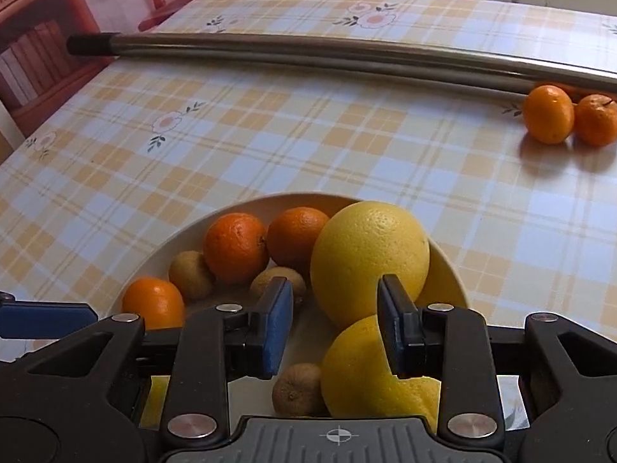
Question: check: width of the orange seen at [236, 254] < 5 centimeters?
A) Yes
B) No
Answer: A

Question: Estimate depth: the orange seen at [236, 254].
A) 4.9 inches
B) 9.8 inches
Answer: B

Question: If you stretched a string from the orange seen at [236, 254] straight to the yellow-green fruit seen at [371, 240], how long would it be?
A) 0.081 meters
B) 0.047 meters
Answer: A

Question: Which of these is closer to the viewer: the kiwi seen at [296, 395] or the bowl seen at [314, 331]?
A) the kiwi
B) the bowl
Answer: A

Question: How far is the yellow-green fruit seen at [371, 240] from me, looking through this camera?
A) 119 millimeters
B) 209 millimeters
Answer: B

